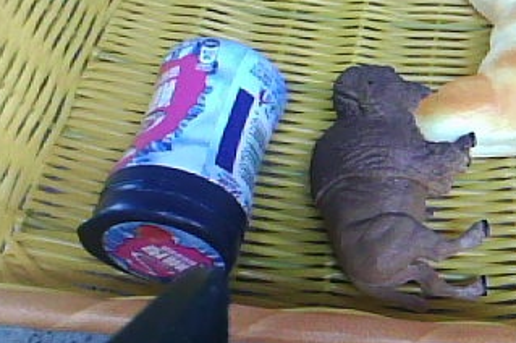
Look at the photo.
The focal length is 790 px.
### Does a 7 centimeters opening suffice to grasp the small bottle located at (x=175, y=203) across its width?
yes

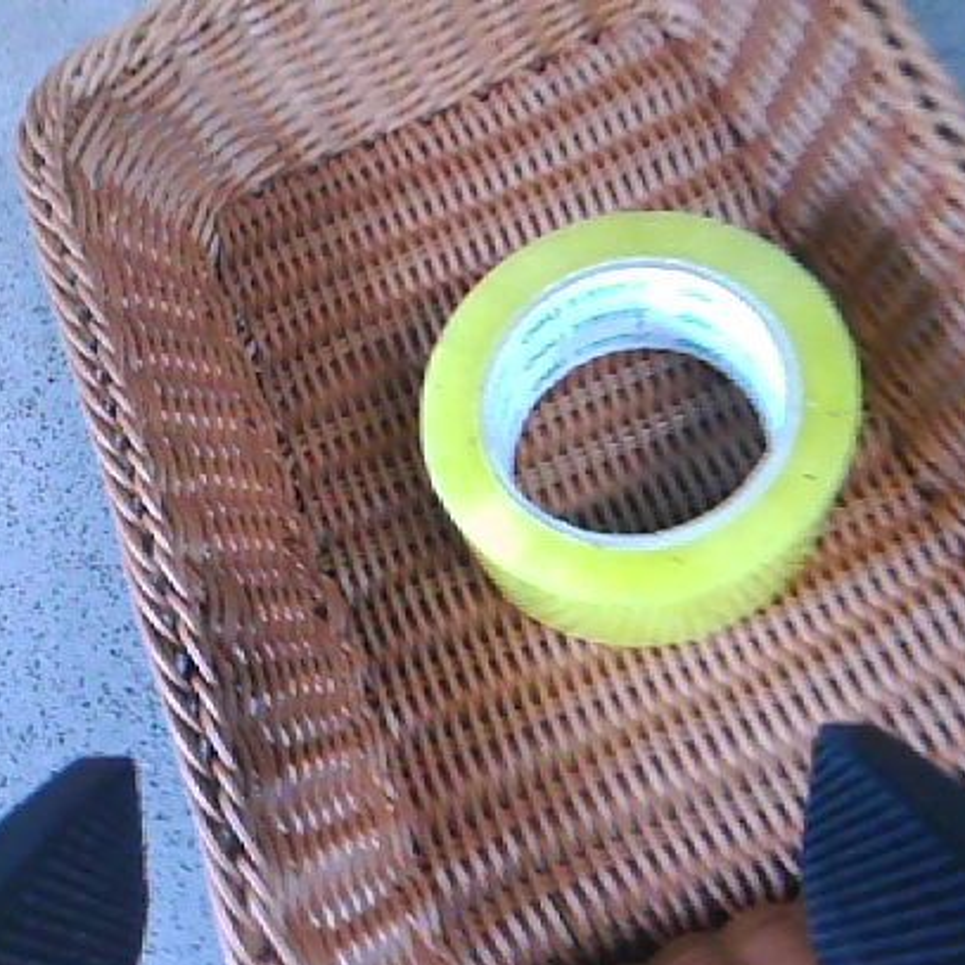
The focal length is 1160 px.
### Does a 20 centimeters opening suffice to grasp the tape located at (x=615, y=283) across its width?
yes

